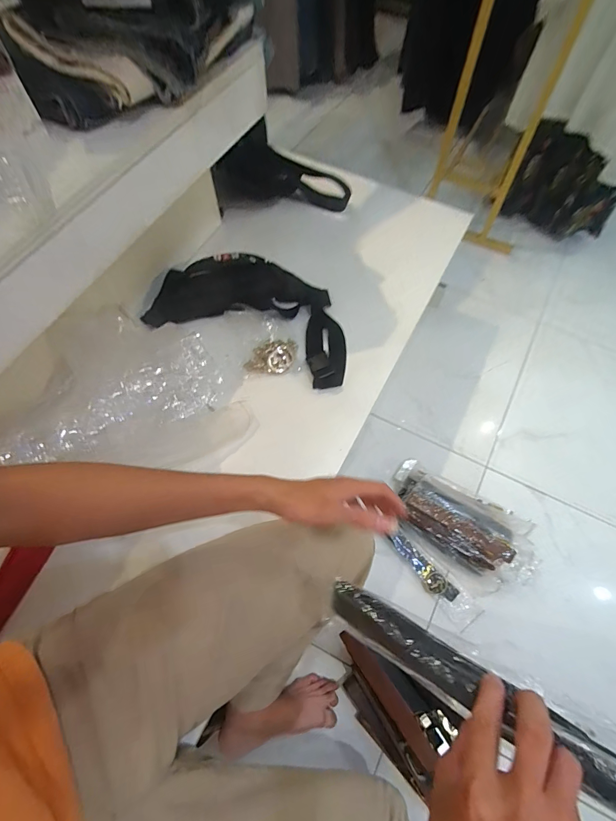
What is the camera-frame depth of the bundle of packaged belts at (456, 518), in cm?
87.0
